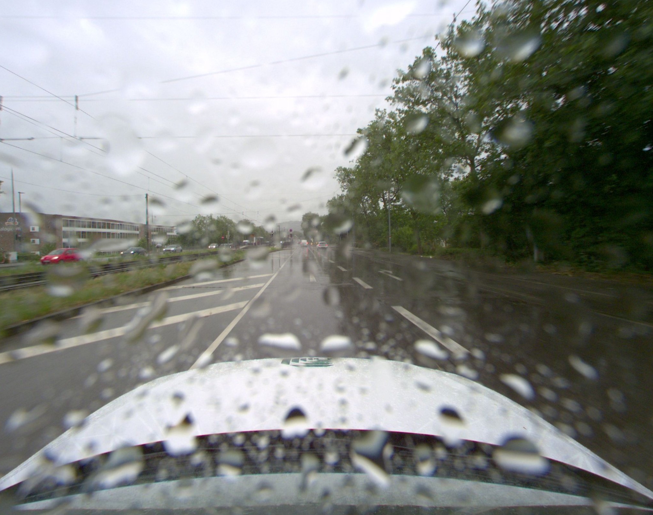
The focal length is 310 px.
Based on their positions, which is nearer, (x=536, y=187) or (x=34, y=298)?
(x=34, y=298)

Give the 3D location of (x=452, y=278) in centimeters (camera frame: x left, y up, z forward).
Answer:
(-472, -77, 1239)

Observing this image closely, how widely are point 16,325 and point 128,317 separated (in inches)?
67.2

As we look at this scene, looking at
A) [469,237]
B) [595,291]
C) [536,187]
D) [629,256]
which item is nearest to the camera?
[595,291]

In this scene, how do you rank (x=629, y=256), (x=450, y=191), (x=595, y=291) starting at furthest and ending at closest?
(x=450, y=191), (x=629, y=256), (x=595, y=291)

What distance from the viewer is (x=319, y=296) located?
8675mm

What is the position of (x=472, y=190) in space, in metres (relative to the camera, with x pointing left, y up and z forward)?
(-6.85, 3.19, 15.30)

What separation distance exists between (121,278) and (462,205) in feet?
59.8

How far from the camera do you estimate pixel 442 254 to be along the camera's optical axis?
22221mm

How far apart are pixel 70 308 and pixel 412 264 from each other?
51.6ft

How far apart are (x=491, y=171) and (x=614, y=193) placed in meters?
4.03

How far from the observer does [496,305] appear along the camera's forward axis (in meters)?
7.62

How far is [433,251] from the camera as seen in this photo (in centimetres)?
2614

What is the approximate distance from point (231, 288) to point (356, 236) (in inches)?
2233

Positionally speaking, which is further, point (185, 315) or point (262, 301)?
point (262, 301)

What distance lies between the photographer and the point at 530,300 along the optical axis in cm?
834

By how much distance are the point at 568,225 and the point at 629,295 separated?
15.9 feet

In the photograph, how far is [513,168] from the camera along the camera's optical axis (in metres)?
13.2

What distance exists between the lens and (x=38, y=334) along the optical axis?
5090 millimetres

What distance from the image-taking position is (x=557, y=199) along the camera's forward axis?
11901mm

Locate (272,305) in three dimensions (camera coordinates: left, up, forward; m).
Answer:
(1.31, -1.11, 7.40)

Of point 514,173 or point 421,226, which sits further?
point 421,226

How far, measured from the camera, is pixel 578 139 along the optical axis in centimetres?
796
